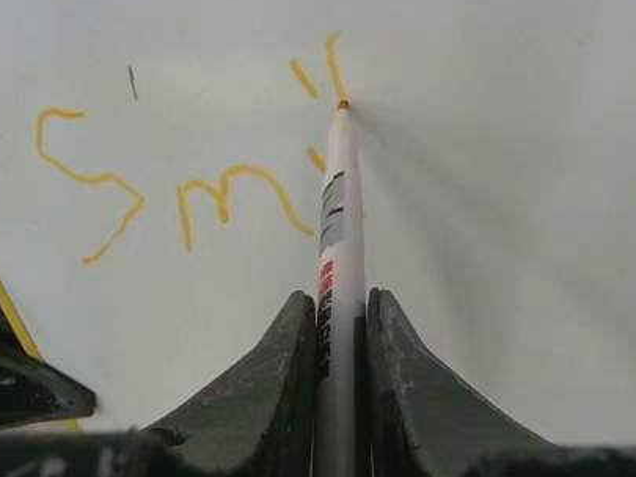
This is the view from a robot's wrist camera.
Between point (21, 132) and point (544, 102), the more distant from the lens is point (21, 132).
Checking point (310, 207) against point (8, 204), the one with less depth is point (310, 207).
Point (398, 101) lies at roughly 19.5 centimeters from the camera.
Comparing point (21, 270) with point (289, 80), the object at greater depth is point (21, 270).
